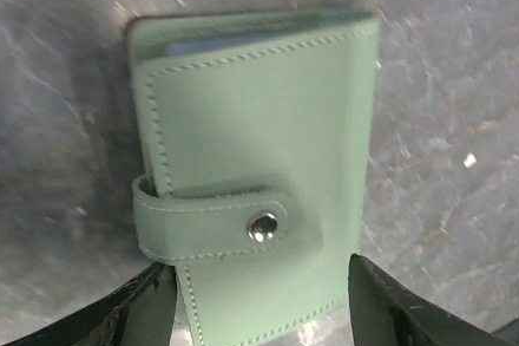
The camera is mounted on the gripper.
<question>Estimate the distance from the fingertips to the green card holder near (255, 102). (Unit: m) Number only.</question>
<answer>0.054</answer>
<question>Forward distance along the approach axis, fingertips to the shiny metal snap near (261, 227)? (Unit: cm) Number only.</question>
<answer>0.6</answer>
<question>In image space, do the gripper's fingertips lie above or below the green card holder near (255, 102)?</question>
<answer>below</answer>
